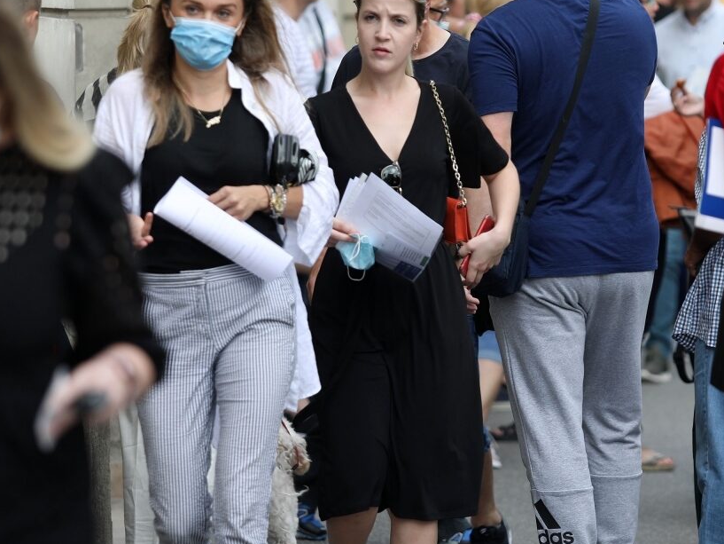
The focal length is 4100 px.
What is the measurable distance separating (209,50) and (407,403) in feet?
4.92

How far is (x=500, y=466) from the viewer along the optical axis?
18.9 m

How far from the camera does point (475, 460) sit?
11695 millimetres

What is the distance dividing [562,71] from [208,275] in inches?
85.3

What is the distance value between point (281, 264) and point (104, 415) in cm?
422

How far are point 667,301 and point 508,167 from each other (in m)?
11.5

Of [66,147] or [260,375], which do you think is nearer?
[66,147]

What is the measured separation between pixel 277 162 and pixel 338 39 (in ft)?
43.4

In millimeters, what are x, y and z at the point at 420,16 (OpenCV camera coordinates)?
(167, -728, 11709)

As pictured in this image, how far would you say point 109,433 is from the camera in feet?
45.2

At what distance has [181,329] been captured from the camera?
1052 cm

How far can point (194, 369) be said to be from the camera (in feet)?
34.7

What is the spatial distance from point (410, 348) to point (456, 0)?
1439 centimetres

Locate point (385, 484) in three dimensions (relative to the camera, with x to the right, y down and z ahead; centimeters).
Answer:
(6, 59, 1152)

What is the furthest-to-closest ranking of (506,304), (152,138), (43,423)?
(506,304) → (152,138) → (43,423)

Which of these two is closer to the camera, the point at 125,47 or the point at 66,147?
the point at 66,147

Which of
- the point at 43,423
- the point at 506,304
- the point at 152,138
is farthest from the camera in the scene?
the point at 506,304

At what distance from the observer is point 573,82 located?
12.4m

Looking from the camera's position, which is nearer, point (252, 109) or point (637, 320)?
point (252, 109)

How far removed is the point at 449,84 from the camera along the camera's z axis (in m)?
13.8

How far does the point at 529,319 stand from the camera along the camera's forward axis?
41.1 feet

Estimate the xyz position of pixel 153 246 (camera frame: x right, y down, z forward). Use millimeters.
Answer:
(-535, -66, 10558)

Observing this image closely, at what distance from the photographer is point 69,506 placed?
21.3ft
